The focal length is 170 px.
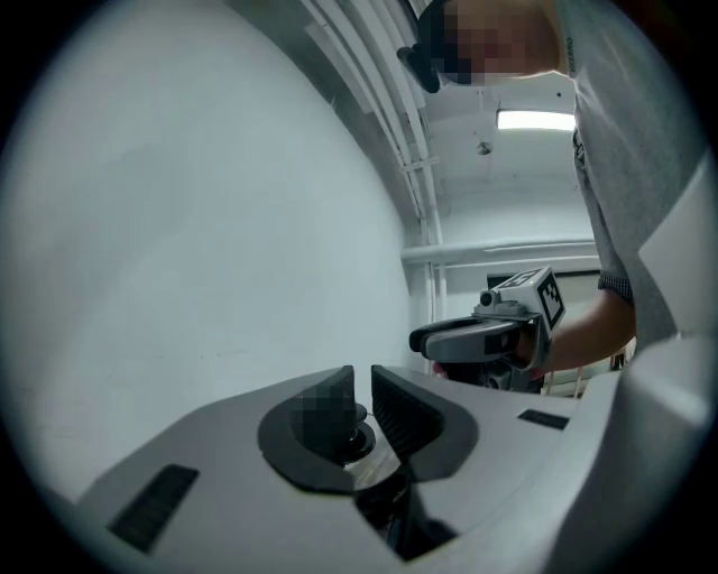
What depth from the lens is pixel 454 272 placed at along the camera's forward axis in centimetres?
205.3

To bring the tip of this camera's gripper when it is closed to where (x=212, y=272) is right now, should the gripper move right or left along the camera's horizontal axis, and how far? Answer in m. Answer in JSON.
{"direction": "left", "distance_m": 0.397}

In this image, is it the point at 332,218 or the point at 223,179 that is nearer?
the point at 223,179

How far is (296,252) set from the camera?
647 mm

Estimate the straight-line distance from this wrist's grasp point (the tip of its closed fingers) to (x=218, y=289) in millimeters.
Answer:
473

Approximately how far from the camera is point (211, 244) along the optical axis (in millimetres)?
364

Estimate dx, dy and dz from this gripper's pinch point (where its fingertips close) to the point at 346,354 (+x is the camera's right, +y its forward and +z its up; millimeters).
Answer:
(-81, 777, -337)

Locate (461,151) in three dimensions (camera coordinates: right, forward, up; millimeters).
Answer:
(1366, 1718, 1771)

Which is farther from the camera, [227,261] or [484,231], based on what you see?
[484,231]

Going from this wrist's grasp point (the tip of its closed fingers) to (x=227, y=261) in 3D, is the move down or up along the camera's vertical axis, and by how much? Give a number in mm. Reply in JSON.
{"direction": "up", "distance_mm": 116}

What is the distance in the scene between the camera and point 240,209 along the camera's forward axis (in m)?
0.438

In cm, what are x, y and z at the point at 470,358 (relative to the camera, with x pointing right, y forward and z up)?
(8.5, 11.0, -5.7)

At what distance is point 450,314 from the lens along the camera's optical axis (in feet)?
6.554

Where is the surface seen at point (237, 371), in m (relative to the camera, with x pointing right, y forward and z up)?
(-0.351, 0.394, -0.253)

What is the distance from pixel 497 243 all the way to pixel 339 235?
183.8 cm

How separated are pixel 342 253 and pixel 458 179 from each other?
2.480 m

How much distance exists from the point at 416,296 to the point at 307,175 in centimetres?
195.7

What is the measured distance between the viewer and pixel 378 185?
5.329 feet

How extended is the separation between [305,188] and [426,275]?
1852mm

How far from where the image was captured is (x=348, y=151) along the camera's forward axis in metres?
1.093

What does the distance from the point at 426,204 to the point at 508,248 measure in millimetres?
1187

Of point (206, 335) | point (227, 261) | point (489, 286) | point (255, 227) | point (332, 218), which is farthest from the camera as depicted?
point (489, 286)

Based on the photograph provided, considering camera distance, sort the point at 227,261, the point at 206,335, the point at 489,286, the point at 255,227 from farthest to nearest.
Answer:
the point at 489,286 > the point at 255,227 > the point at 227,261 > the point at 206,335

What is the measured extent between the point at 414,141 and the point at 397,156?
220 mm

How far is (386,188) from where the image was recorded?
1842mm

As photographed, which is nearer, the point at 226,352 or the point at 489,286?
the point at 226,352

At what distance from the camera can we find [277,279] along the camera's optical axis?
55.8 centimetres
